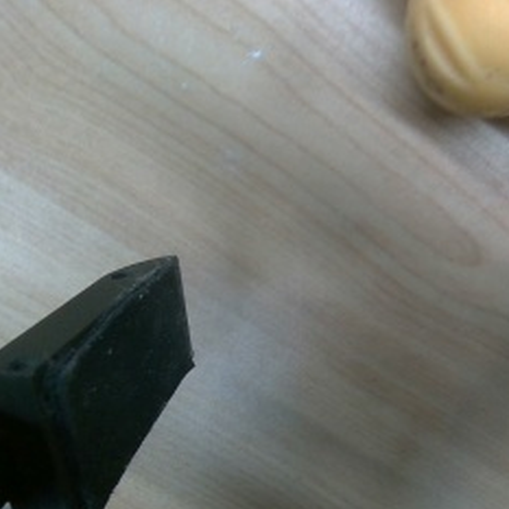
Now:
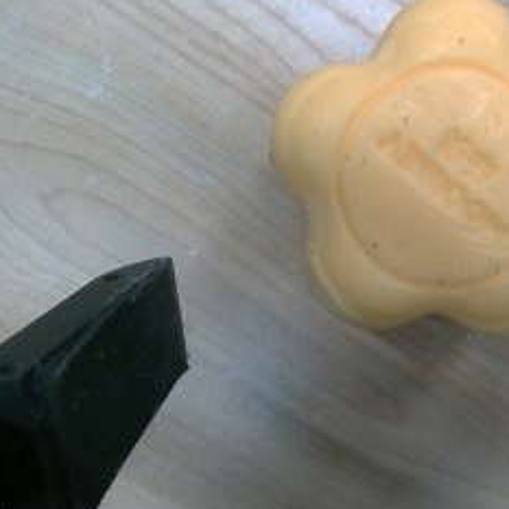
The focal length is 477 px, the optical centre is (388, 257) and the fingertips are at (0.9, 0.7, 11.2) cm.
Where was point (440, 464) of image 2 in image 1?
out of view
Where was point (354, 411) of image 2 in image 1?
[428, 251]
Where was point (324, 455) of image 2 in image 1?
[389, 301]
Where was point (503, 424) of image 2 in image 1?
out of view
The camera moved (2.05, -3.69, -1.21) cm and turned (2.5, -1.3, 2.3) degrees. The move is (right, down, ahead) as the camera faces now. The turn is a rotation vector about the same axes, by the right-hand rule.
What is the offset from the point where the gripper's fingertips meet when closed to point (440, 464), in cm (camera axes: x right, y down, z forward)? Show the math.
In image 1: out of view, so can't triangulate
Depth by eye ~ 12.6 cm
Right of the camera = (x - centre x) * depth / focal length = (440 - 388) * 12.6 / 477 = 1.4 cm
Down from the camera = (y - centre y) * depth / focal length = (464 - 257) * 12.6 / 477 = 5.5 cm
From the fingertips = (right, down, depth) - fingertips = (1.4, 5.5, 12.6) - (0.9, 0.7, 11.2) = (0.5, 4.8, 1.4) cm
Between the fingers? no
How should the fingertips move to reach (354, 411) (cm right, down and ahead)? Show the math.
In image 1: (428, 251)
Lens distortion: small
Corrected for the turn = (428, 251) rotated by (-2.5, 1.3, -2.3) degrees = (439, 270)
Shift in y = 270 - 411 = -141 px
Pixels from centre = 270 - 257 = 13 px
Depth = (focal length * move down - pixels from centre * move ahead) / shift = (477 * (-3.69) - 13 * (-1.21)) / (-141) = (-1760.13 - (-15.73)) / (-141) = -1744.4 / (-141) = 12.4 cm
Right of the camera = (x - centre x) * depth / focal length = (354 - 388) * 12.4 / 477 = -0.9 cm
Down from the camera = (y - centre y) * depth / focal length = (411 - 257) * 12.4 / 477 = 4.0 cm
From the fingertips = (right, down, depth) - fingertips = (-0.9, 4.0, 12.4) - (0.9, 0.7, 11.2) = (-1.8, 3.3, 1.2) cm
Between the fingers? no
